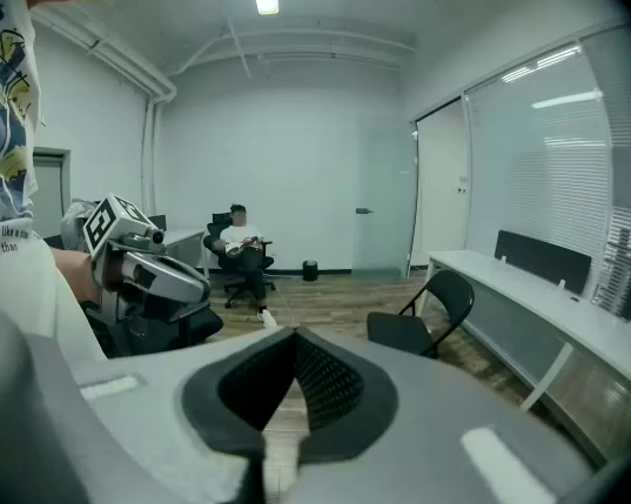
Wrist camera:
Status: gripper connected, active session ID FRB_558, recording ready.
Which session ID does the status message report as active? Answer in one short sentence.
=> The active session ID is FRB_558.
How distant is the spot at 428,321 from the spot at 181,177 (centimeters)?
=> 366
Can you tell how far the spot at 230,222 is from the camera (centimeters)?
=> 213
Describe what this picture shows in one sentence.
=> A wide-angle view from a gripper shows an office-like room with someone sitting in a chair by the far wall, a long white desk on the right, and another person at the left edge holding a device with a marker cube.
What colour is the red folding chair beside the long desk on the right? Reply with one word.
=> Black
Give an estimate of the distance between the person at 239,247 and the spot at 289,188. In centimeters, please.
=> 116
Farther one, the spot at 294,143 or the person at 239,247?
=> spot at 294,143
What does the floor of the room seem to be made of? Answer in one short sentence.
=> The floor seems to be made of wood or wood-look planks.
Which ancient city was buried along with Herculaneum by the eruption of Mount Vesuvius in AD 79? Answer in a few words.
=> The Roman city of Pompeii
